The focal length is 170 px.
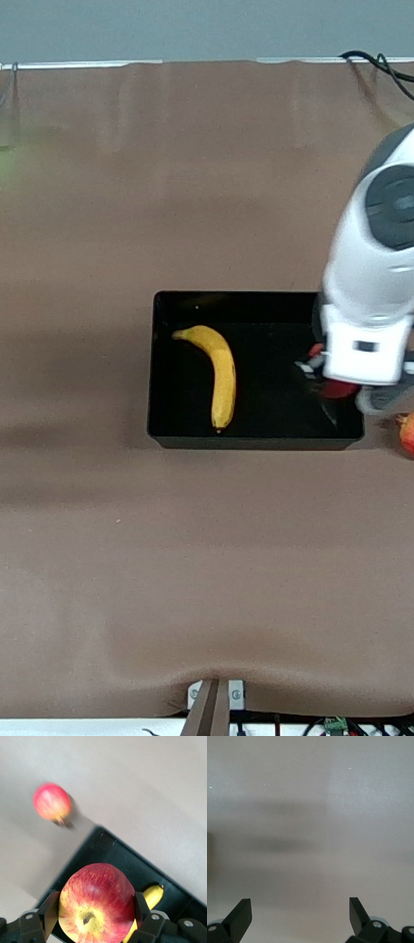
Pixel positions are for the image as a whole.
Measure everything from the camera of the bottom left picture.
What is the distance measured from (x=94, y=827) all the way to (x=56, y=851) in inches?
4.55

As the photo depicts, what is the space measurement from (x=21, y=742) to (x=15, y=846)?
24.9cm

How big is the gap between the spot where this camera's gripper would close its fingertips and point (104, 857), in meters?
0.255

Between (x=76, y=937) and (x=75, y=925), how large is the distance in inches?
0.45

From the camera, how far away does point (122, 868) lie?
419 mm

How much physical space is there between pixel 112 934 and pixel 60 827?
1.059 feet

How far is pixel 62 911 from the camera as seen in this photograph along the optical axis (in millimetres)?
142

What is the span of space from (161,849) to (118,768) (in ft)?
0.724

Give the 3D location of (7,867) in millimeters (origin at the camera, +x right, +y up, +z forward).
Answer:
(-248, -72, 435)

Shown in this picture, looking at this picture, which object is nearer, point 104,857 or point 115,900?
point 115,900

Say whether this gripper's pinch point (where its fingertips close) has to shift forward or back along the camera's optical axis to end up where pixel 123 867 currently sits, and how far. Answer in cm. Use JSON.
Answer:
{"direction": "forward", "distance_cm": 25.5}

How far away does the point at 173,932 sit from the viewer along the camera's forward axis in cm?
10.2

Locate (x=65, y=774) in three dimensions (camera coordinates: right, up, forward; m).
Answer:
(-0.090, 0.154, 0.401)

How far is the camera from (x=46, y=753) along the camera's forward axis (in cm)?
39.8

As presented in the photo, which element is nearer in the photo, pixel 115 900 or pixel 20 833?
pixel 115 900

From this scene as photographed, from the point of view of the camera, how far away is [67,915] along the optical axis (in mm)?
140

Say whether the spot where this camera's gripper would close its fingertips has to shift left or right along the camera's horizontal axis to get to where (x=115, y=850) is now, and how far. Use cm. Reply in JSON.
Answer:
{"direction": "right", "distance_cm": 3.5}

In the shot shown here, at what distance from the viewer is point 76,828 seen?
415 millimetres

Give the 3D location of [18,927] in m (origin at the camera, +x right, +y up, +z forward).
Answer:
(-0.055, -0.057, 0.107)

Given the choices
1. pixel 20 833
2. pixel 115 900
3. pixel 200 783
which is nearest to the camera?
pixel 115 900

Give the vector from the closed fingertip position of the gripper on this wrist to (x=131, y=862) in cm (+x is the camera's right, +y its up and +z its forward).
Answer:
(7.6, 0.5, 25.3)

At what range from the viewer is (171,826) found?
1.326 feet

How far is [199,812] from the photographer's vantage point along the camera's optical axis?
39.8 cm

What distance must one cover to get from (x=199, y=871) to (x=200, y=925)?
1.193 feet

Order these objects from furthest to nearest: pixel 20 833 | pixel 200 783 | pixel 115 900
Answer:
pixel 20 833 > pixel 200 783 > pixel 115 900

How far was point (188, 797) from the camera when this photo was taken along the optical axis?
395 millimetres
